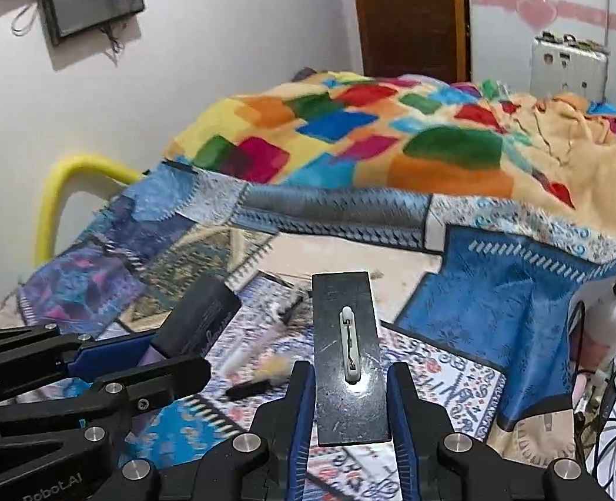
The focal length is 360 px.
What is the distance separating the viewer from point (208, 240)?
55.9 cm

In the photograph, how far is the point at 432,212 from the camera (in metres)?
0.47

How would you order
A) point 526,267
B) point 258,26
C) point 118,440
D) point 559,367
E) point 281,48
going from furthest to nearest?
point 281,48, point 258,26, point 526,267, point 559,367, point 118,440

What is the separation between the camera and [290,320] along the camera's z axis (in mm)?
371

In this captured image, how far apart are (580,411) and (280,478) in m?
0.41

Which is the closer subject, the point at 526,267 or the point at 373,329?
the point at 373,329

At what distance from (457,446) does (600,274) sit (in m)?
0.39

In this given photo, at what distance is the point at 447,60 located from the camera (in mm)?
2265

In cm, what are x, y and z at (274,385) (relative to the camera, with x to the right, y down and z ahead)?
(-3.3, 12.7, 32.7)

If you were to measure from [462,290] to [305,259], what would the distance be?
20.0 cm

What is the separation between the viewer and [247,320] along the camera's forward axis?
40.4cm

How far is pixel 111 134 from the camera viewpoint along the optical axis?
1239 mm

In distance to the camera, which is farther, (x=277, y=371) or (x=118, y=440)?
(x=277, y=371)

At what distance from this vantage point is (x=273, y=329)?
15.17 inches

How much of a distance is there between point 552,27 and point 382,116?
1475mm

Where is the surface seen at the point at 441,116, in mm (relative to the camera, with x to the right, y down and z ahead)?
(313, -331, 798)

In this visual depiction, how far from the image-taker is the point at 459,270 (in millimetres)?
433

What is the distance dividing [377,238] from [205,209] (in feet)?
1.32

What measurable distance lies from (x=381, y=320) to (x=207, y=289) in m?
0.24

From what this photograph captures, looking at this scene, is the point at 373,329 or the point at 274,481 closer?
the point at 274,481

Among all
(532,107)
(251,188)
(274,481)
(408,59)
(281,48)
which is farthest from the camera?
(408,59)

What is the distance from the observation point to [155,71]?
132.5 cm

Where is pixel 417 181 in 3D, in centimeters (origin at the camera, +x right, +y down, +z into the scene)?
(15.2, -9.9, 49.4)
